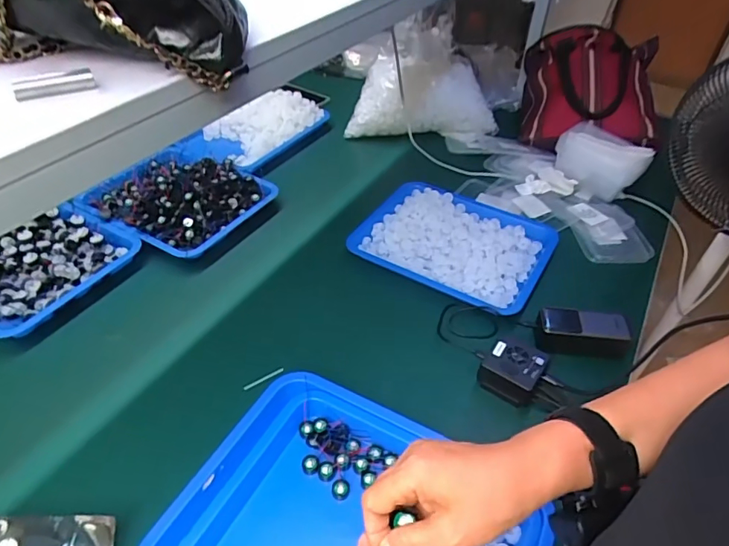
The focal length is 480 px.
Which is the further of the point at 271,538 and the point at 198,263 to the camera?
the point at 198,263

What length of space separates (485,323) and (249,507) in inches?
17.02

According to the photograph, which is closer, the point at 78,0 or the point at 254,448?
the point at 78,0

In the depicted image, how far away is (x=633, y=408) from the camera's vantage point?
341 mm

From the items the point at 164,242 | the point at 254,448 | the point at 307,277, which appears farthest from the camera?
the point at 307,277

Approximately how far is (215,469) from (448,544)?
1.213 ft

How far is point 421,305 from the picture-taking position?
34.90 inches

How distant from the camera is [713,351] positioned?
361 mm

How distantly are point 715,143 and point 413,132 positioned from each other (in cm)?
57.8

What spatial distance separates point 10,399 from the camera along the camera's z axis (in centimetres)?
73.7

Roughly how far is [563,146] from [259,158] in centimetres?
62.0

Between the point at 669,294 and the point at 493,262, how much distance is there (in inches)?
19.74

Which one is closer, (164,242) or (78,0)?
(78,0)

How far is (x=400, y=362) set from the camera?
88.5 centimetres

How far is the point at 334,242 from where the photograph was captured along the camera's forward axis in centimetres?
101.6

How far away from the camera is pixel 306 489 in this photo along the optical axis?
0.581 m

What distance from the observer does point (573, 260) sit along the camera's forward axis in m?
0.868

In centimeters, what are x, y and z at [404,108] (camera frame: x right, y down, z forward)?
(8.7, -35.1, 102.9)

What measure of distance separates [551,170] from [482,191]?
14.8 cm

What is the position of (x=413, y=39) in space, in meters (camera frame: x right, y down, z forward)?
(0.105, -0.496, 1.018)

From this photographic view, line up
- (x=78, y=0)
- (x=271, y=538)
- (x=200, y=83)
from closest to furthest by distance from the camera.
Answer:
(x=78, y=0), (x=200, y=83), (x=271, y=538)

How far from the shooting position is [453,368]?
750mm

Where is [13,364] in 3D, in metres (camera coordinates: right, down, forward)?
(-0.518, 0.135, 0.735)
